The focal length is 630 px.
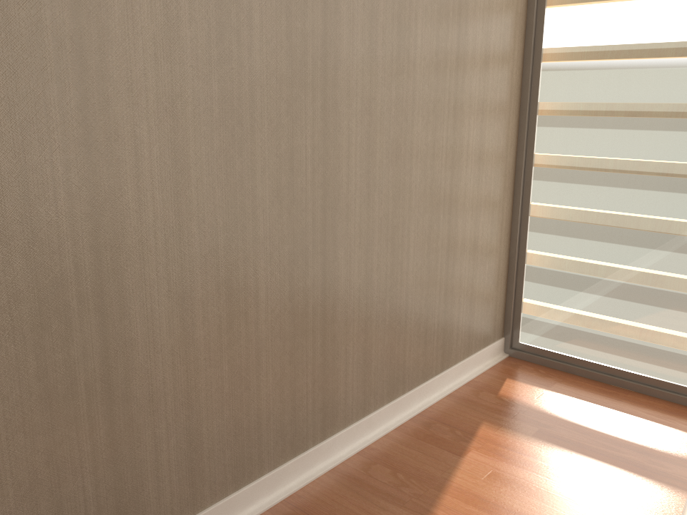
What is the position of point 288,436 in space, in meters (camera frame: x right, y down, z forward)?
(-0.23, 0.76, 2.67)

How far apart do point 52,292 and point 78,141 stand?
0.43m

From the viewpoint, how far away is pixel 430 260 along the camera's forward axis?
331cm

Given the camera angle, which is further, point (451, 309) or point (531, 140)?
point (531, 140)

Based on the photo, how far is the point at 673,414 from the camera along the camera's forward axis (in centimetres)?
339

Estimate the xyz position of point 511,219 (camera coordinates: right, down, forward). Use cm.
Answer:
(105, -24, 396)

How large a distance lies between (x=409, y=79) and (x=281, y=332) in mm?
1307

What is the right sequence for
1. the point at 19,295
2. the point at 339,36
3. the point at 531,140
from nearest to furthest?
1. the point at 19,295
2. the point at 339,36
3. the point at 531,140

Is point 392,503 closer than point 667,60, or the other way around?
point 392,503

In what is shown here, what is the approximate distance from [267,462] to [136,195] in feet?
4.14

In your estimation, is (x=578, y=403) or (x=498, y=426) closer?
(x=498, y=426)

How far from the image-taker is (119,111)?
1851 mm

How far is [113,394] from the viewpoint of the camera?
1.99 m

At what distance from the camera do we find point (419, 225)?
10.4ft

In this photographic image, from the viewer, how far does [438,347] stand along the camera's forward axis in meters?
3.52

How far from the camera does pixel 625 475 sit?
2828mm

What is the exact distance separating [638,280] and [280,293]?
2183 millimetres

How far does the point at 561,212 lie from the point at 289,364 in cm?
205

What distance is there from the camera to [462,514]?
2548mm

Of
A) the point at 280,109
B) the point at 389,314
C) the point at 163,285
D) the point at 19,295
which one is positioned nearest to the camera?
the point at 19,295

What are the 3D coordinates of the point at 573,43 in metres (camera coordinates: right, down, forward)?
(1.30, -1.21, 3.56)

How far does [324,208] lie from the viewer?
2610mm

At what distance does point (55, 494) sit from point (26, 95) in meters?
1.16
